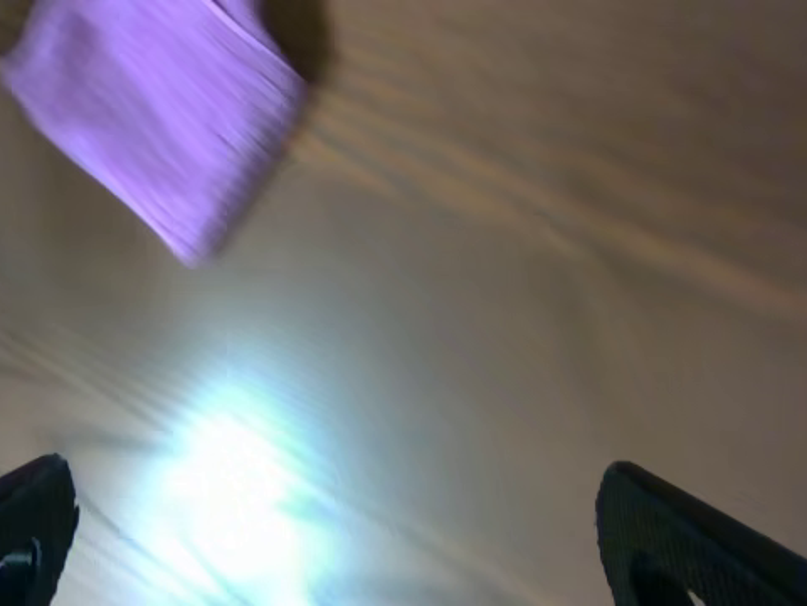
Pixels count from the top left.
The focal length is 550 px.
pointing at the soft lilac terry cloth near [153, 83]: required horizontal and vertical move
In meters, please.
That's 0.095m left and 0.056m up.

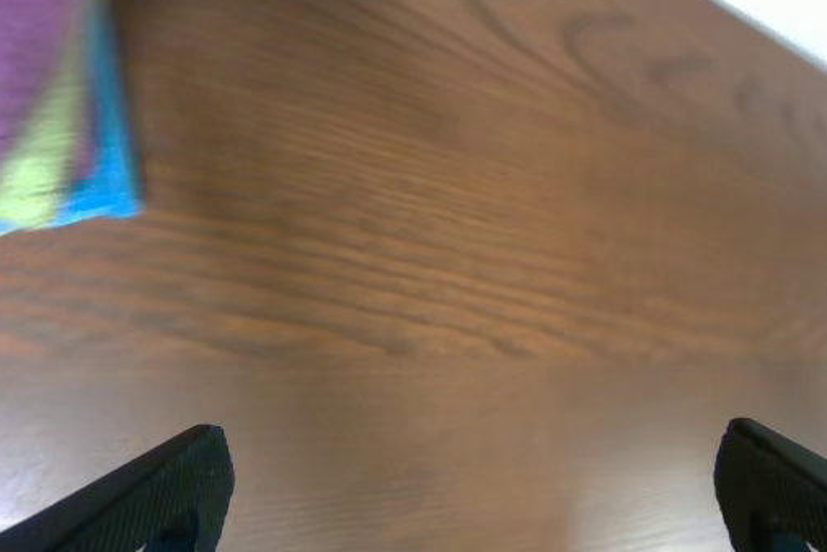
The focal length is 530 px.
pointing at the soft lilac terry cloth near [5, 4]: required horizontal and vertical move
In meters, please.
That's 0.198m left and 0.072m up.

